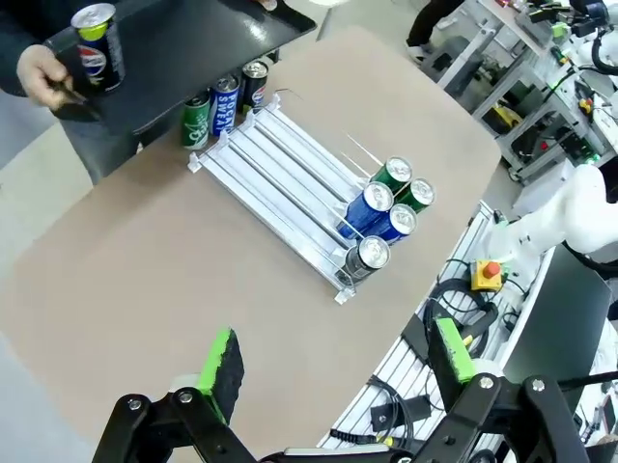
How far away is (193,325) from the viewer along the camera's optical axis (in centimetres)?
53.2

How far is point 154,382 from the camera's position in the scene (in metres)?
0.482

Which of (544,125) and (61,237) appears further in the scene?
(544,125)

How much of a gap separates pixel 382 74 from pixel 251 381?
2.663ft

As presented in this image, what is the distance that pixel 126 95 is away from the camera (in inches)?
17.62

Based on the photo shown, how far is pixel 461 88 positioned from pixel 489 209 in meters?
1.741

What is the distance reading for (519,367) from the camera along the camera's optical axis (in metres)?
0.768

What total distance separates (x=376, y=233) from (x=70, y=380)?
1.869 ft

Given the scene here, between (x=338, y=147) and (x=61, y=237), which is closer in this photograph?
(x=61, y=237)

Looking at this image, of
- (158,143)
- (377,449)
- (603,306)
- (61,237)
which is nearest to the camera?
(377,449)

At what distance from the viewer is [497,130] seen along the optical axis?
2210 mm

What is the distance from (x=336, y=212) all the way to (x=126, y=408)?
59.7cm

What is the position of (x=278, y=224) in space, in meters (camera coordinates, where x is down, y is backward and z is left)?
(-0.022, -0.626, 0.054)

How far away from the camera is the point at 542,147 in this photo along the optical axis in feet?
6.696

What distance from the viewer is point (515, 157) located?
2143 mm

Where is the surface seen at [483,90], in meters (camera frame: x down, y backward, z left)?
(-1.241, -2.533, -1.482)

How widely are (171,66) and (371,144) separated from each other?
0.461 metres

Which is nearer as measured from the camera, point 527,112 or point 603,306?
point 603,306

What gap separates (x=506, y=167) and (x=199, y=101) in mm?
2405

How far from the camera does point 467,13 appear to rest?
294.8 centimetres

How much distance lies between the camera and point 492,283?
81.7 cm

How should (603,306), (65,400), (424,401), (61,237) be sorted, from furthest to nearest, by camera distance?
(603,306) → (424,401) → (61,237) → (65,400)

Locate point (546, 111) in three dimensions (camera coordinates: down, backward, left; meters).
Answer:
(-0.743, -1.644, -1.409)
